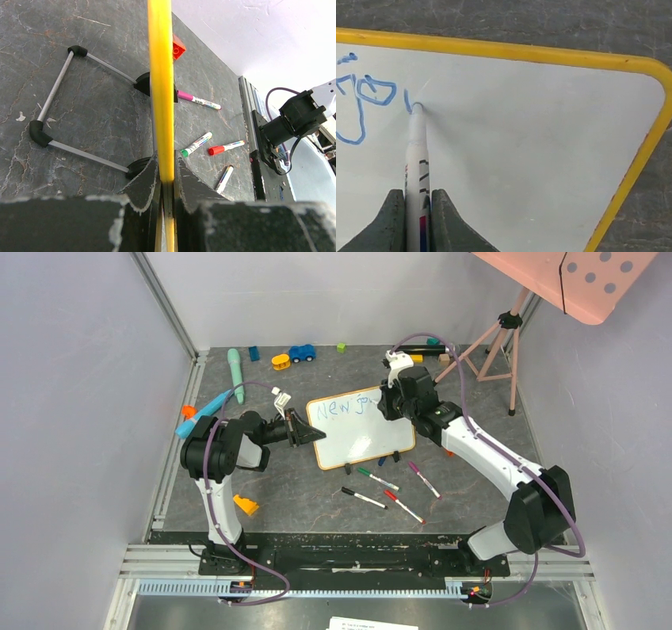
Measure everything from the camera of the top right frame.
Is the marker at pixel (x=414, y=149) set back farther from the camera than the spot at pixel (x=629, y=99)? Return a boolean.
false
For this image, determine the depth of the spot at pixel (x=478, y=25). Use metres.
0.352m
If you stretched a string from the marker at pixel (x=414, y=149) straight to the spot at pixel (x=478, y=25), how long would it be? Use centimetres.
22.6cm
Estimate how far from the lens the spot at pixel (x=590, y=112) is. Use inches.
7.2in
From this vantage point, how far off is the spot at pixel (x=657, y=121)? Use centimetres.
18.5cm
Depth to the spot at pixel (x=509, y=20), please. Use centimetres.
35.6cm
